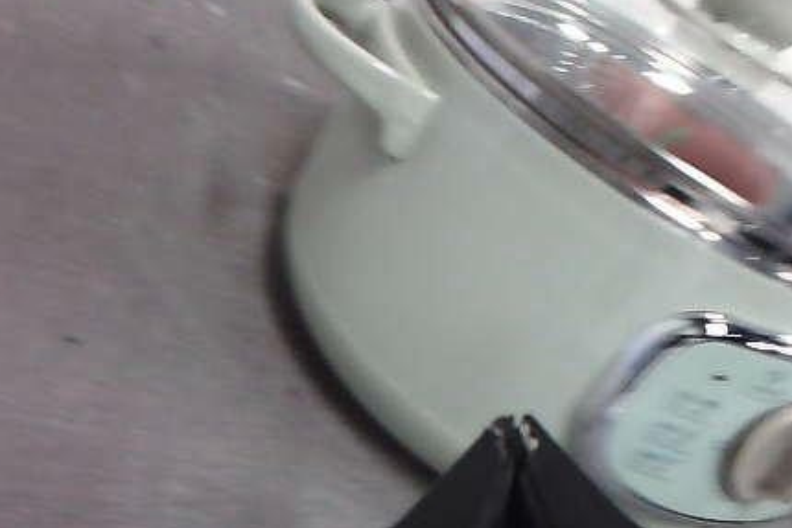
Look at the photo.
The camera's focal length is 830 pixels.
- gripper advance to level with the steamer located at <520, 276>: 116 millimeters
